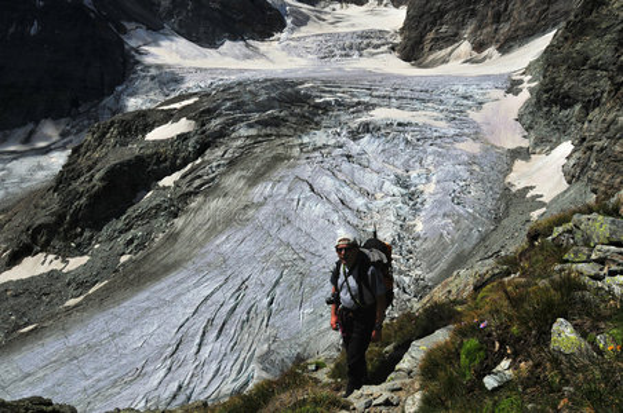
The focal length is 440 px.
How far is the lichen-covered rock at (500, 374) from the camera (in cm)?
400.8
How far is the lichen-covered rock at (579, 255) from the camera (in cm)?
552.1
